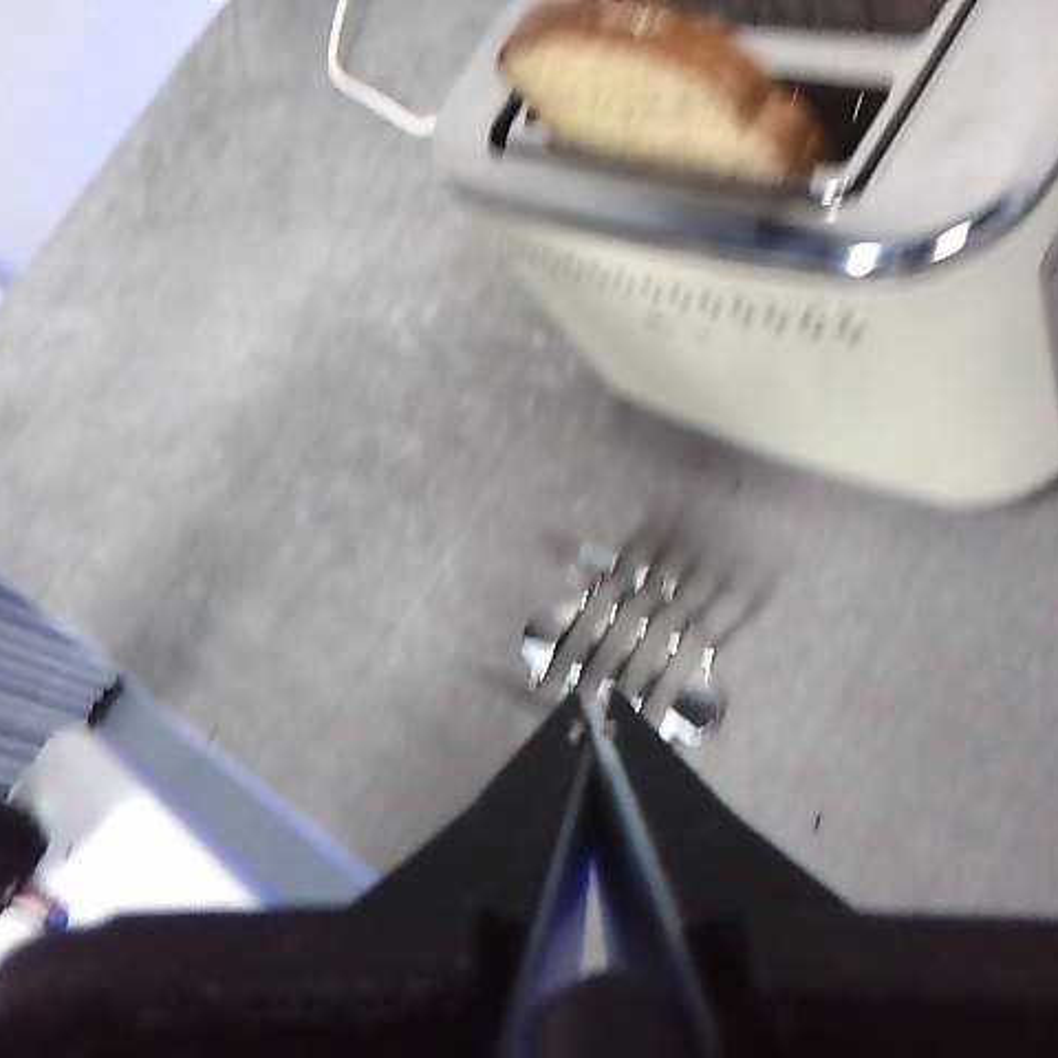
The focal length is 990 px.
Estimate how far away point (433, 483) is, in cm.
56.7
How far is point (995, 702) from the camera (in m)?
0.387
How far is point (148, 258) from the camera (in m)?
0.807
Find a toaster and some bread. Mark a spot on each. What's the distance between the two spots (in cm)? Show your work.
Toaster: pixel (918, 325), depth ≈ 30.1 cm
Bread: pixel (633, 82), depth ≈ 30.8 cm
Difference in the image plane ≈ 11.5 cm
Depth difference = 30.8 − 30.1 = 0.7 cm
Straight-line distance = √(difference in the image plane² + depth difference²) = √(11.5² + 0.7²) = 11.5 cm
